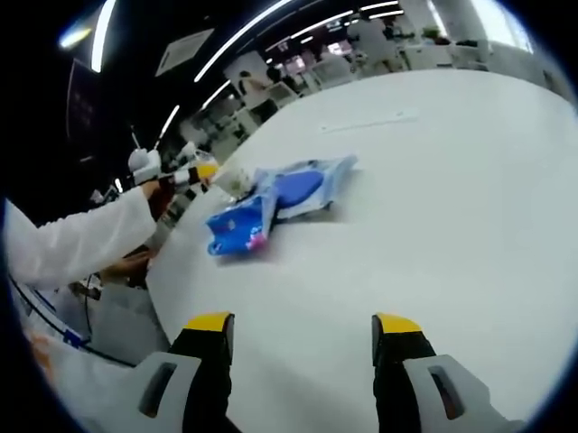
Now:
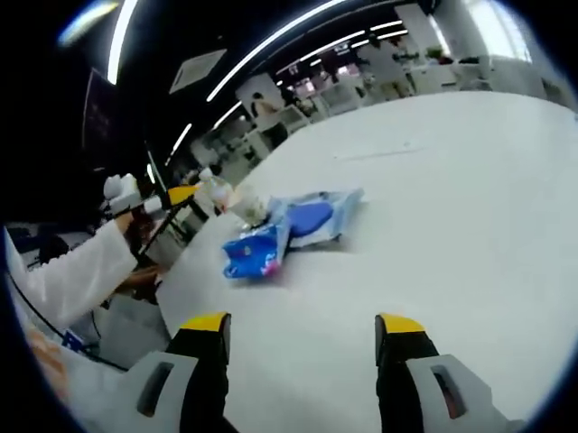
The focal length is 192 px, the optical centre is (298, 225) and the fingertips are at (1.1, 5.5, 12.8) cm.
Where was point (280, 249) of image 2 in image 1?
[265, 220]
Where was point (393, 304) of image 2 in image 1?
[387, 280]
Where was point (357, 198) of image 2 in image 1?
[348, 165]
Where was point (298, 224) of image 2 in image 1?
[285, 194]
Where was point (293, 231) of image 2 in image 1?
[281, 202]
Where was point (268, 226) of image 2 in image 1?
[253, 198]
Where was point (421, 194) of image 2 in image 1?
[417, 162]
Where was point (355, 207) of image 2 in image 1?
[346, 175]
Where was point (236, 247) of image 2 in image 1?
[219, 221]
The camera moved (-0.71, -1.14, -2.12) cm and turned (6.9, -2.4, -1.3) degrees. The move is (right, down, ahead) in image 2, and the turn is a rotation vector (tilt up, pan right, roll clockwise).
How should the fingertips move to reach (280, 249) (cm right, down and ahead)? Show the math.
Same point in image 1: (265, 220)
Lens distortion: small
Corrected for the turn = (265, 220) rotated by (-6.9, 2.4, 1.3) degrees = (273, 242)
Shift in x = 273 - 280 = -7 px, too small to triangulate
Estimated depth ≈ 27.7 cm
Right of the camera = (x - centre x) × depth / focal length = (280 - 298) × 27.7 / 192 = -2.6 cm
Down from the camera = (y - centre y) × depth / focal length = (249 - 225) × 27.7 / 192 = 3.5 cm
Offset = (right, down, depth) - fingertips = (-2.6, 3.5, 27.7) - (1.1, 5.5, 12.8) = (-3.7, -2.0, 14.9) cm
Between the fingers? no
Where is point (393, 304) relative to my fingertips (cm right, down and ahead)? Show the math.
Same point in image 1: (387, 280)
Lens distortion: too large to triangulate
Estimated depth ≈ 16.8 cm
Right of the camera ≈ 9.8 cm
Down from the camera ≈ 8.2 cm
Offset = (right, down, depth) - fingertips = (9.8, 8.2, 16.8) - (1.1, 5.5, 12.8) = (8.7, 2.7, 4.0) cm
Between the fingers? no
